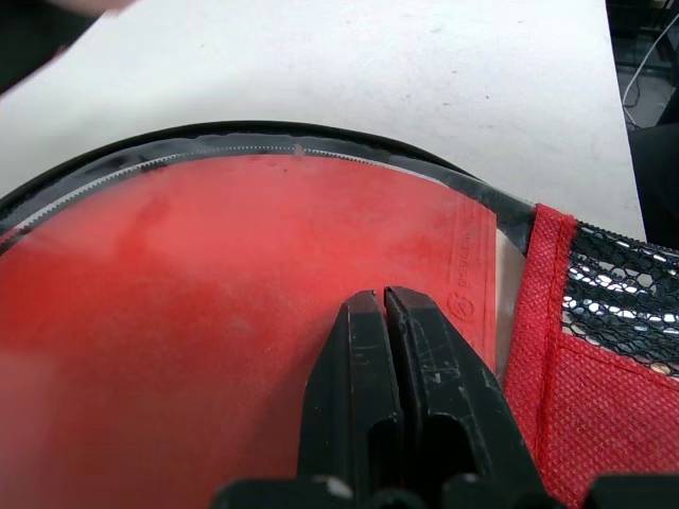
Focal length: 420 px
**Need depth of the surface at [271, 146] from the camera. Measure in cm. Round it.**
16

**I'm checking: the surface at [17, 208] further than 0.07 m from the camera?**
Yes

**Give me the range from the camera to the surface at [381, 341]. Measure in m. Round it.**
0.07

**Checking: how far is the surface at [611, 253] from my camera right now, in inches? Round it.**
5

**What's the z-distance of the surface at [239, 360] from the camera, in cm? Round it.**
10

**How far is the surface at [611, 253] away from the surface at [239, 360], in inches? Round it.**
4

